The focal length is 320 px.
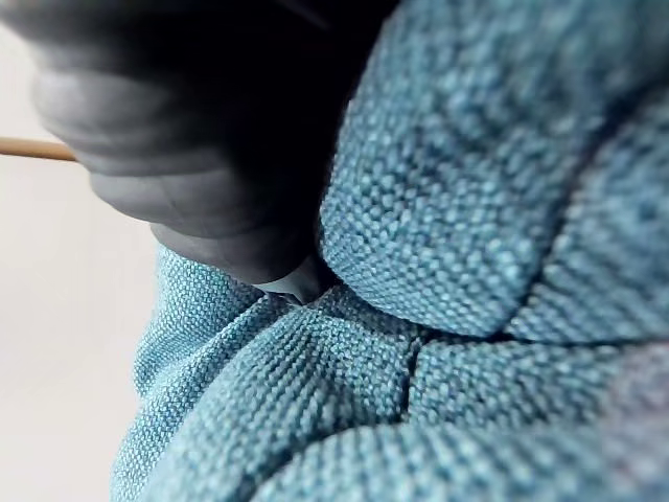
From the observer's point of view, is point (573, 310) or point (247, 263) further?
point (247, 263)

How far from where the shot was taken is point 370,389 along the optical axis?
6.0cm

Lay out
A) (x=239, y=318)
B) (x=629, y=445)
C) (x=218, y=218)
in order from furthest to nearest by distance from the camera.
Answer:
(x=239, y=318)
(x=218, y=218)
(x=629, y=445)

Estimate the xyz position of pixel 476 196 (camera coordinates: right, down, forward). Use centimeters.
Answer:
(2.1, -0.9, 4.4)

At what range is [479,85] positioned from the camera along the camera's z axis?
35 millimetres

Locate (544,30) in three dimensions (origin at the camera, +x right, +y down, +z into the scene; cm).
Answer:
(2.1, -2.3, 3.0)

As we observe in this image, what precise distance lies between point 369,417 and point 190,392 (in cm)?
5.2

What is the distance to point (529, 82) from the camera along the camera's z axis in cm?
3.3

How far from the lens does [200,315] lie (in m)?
0.092

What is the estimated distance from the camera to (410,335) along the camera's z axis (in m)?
0.061

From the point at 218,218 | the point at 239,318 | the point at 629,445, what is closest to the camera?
the point at 629,445

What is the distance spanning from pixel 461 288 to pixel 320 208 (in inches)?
1.15

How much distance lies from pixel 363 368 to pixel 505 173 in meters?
0.043

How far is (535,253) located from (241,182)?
0.150 feet

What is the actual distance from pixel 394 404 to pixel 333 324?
20 mm

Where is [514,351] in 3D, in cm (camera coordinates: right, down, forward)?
(3.1, 1.4, 5.1)

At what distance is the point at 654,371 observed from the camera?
3.7cm

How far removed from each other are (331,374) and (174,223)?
0.140ft

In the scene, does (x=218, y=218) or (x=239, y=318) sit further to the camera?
(x=239, y=318)

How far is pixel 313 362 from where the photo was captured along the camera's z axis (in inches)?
2.50

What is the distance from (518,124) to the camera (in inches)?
1.45

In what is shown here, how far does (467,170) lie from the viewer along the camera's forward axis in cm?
4.3

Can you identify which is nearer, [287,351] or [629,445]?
[629,445]
